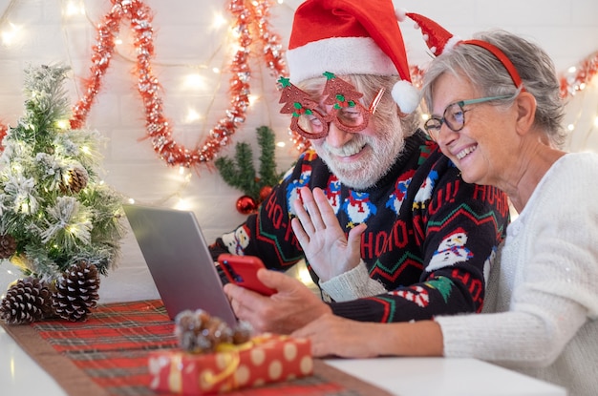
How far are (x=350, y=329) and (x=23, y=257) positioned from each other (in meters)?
1.11

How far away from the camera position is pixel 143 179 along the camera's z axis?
8.61 feet

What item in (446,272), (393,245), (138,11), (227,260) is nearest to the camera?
(227,260)

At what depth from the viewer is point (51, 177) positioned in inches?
82.0

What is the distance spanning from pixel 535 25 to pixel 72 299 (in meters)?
1.93

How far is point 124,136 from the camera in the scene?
8.52 feet

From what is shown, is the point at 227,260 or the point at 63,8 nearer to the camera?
the point at 227,260

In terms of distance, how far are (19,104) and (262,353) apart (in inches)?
66.9

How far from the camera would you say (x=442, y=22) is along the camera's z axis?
2.85m

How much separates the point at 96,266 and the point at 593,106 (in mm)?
1903

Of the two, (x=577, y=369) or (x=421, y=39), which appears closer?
(x=577, y=369)

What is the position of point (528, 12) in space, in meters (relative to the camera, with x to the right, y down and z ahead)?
(0.84, -0.67, 2.91)

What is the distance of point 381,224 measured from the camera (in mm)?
2094

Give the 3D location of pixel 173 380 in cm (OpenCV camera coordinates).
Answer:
(-17, 24, 107)

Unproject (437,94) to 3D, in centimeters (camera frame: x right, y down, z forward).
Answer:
(31, -23, 181)

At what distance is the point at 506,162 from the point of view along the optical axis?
5.73 ft

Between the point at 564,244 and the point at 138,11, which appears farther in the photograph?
the point at 138,11

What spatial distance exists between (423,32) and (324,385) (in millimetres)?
1064

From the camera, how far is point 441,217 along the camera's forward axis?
6.14 ft

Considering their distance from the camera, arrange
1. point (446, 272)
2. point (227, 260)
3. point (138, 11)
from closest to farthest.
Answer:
point (227, 260) < point (446, 272) < point (138, 11)

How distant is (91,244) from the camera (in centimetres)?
216

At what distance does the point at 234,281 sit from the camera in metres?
1.50

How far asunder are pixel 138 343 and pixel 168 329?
0.54ft
